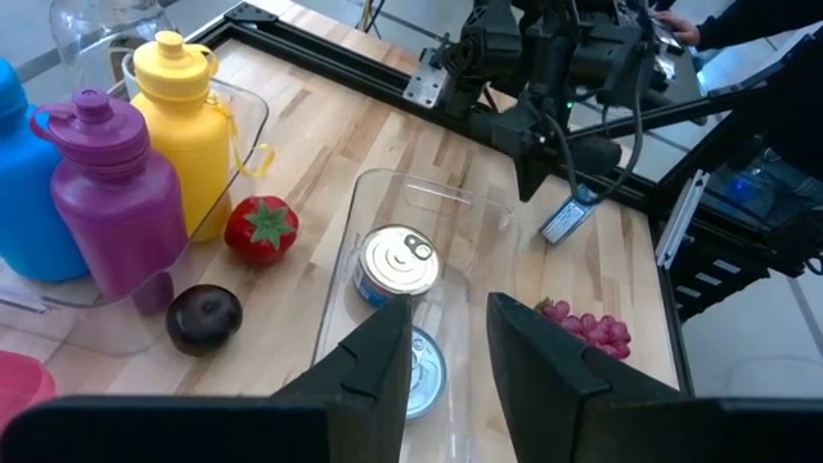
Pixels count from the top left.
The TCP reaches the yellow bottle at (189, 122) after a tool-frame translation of eighteen centimetres left, three centimetres up and twenty-three centimetres forward.
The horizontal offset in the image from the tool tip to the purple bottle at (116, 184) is twenty centimetres left.
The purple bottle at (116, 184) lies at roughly twenty-six centimetres from the camera.
